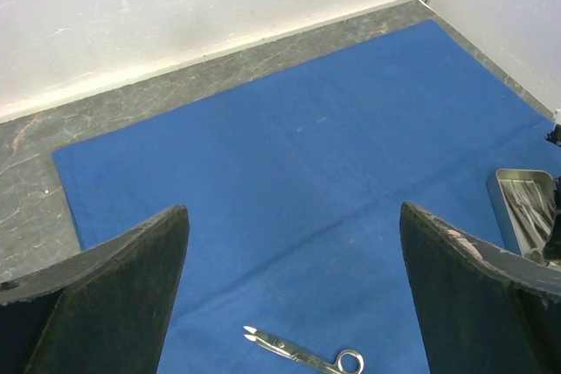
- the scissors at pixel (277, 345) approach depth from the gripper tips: 31 mm
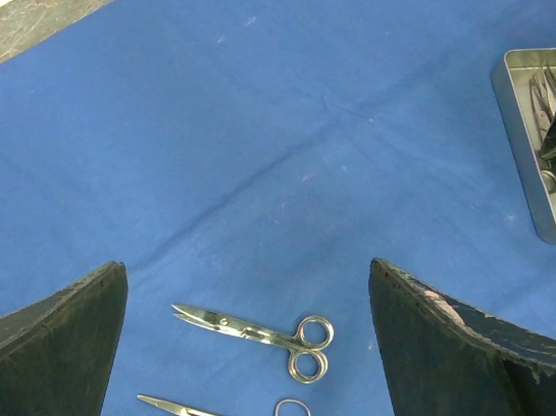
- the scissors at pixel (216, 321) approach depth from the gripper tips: 89 mm
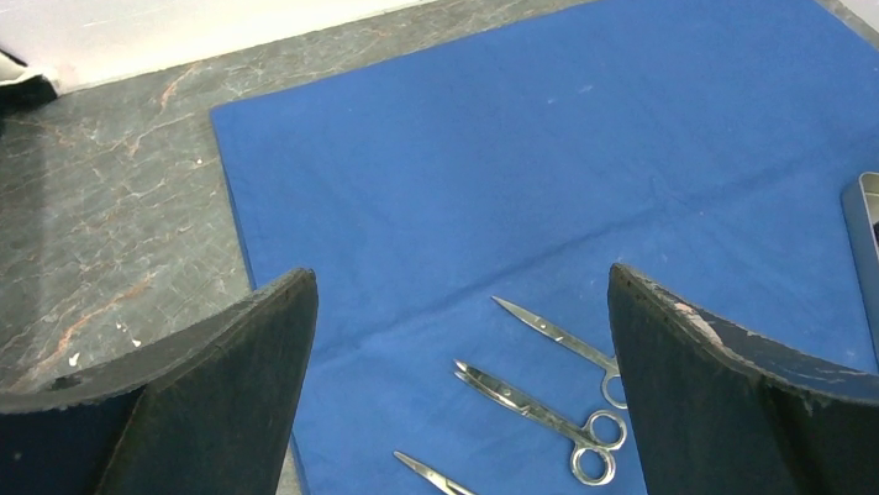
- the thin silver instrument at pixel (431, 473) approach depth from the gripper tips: 15 mm
